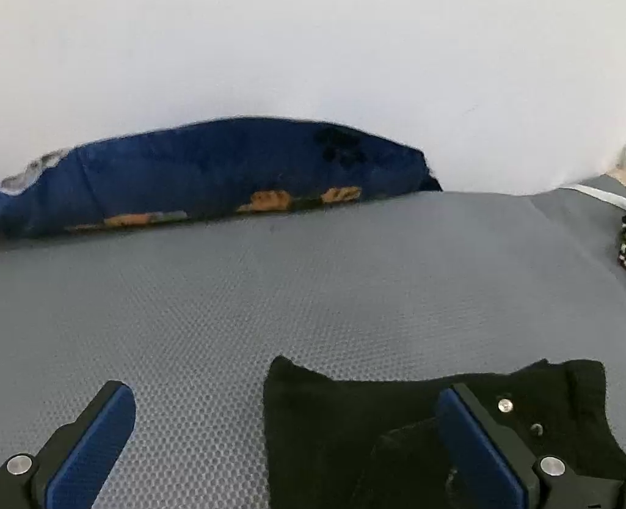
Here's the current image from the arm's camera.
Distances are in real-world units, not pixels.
Operator: How much distance lies between the spot at pixel column 388, row 281 and the spot at pixel column 344, row 343, point to point? No need to be exact.
Robot: Approx. 10 centimetres.
Operator: Estimate the distance that separates the spot at pixel column 368, row 316 and the spot at pixel column 362, row 25. No need to be exact.
Robot: Approx. 41 centimetres.
Operator: Say the depth of the spot at pixel column 344, row 343. No need to be exact.
Robot: Approx. 32 centimetres.
Operator: Which is the far one, the spot at pixel column 176, row 378 or the spot at pixel column 362, row 25?
Robot: The spot at pixel column 362, row 25.
